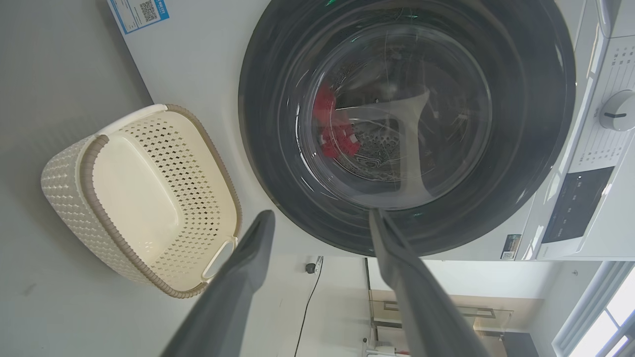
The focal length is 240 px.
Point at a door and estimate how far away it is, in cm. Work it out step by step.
Pixel: (521, 148)
Edge pixels: (241, 128), (568, 128)
Apparent span = 568 - 241 = 327 px
Actual span ≈ 46.4 cm
Depth = focal length · actual span / apparent span = 240 · 46.4 / 327 = 34.1 cm
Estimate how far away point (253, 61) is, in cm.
34.8
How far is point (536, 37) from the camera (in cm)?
27.4
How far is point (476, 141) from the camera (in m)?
0.383
